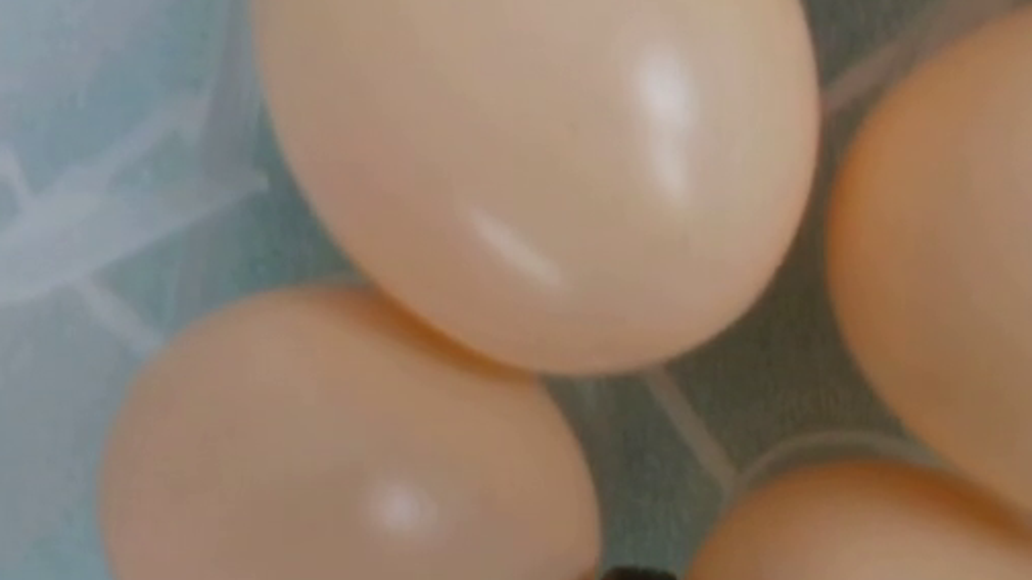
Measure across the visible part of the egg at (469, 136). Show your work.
Physical span ≈ 4.1 cm
Edges: (278, 136), (816, 136)
Apparent span = 816 − 278 = 538 px
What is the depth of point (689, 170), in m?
0.086
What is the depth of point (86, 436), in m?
0.158
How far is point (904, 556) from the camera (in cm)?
10.4
